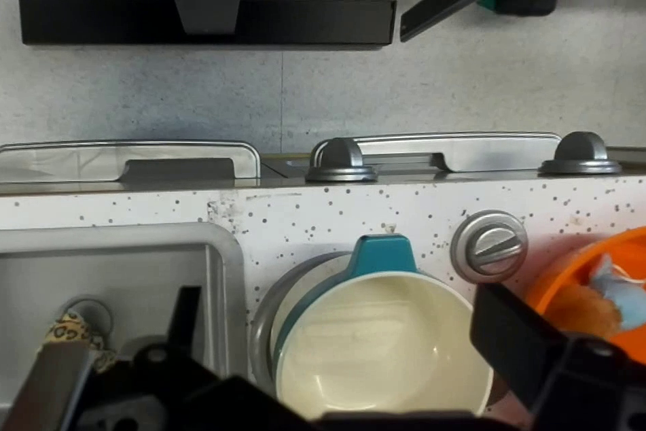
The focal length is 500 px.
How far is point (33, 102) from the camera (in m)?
0.86
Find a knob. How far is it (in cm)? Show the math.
Location: (490, 240)
Endpoints: (451, 246), (527, 246)
Size in pixels = 527 − 451 = 76 px
True size ≈ 4.9 cm
Depth = focal length × true size / size in pixels = 500 × 4.9 / 76 = 32.2 cm
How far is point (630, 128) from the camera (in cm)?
94.7
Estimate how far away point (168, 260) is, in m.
0.42
